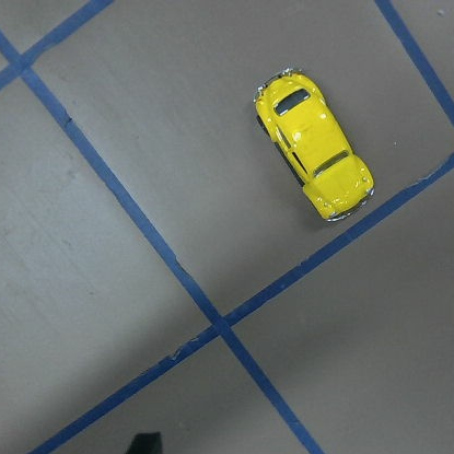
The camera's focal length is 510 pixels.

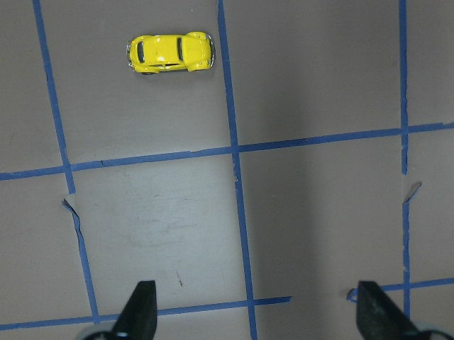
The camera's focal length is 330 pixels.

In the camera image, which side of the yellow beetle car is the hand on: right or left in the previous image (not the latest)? left
